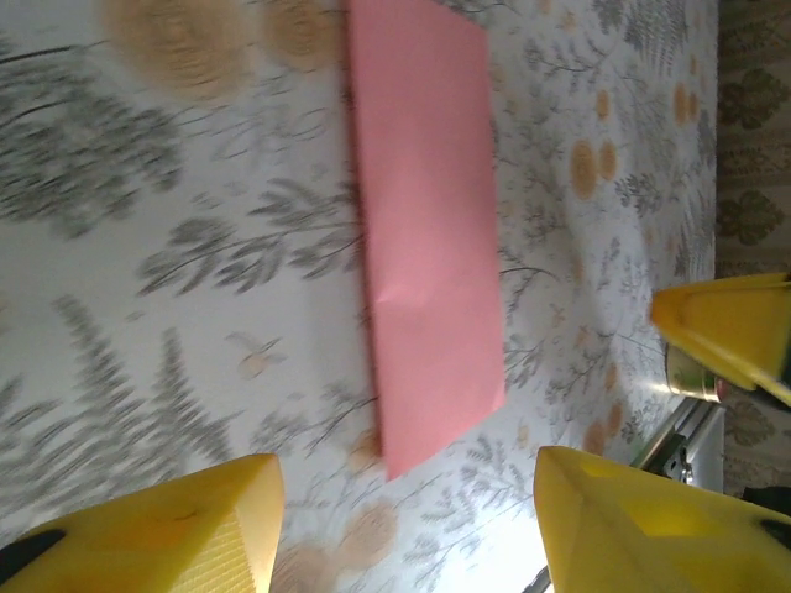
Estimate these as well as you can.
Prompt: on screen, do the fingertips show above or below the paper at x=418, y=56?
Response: below

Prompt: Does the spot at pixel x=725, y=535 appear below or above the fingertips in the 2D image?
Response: below

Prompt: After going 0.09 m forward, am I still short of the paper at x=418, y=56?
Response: yes

